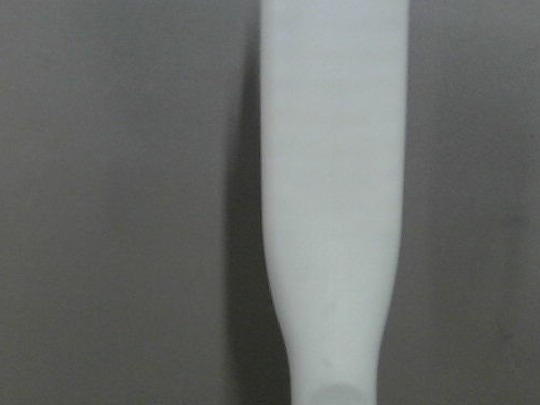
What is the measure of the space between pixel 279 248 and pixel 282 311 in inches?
0.62

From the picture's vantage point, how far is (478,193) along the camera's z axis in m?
0.241

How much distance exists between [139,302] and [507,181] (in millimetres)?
192

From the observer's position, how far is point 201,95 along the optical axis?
9.76 inches

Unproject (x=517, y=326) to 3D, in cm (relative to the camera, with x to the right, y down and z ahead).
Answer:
(12.2, 6.1, 24.5)

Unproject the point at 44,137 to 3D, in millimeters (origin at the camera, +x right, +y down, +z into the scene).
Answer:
(-114, -33, 256)

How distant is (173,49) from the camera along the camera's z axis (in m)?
0.248

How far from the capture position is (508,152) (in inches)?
9.40

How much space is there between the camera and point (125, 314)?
26.0 cm

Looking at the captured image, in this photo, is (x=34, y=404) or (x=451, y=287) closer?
(x=451, y=287)

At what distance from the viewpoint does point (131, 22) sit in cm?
24.8

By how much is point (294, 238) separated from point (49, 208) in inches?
7.24

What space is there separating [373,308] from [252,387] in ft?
0.517

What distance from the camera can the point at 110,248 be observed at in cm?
25.8

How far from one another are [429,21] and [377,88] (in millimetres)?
147

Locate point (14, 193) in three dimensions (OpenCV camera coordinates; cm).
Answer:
(-13.0, -0.5, 26.0)

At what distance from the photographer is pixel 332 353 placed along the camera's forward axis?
0.117 metres

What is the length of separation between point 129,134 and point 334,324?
17.2 cm

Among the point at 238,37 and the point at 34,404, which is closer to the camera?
the point at 238,37

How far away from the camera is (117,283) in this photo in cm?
25.9
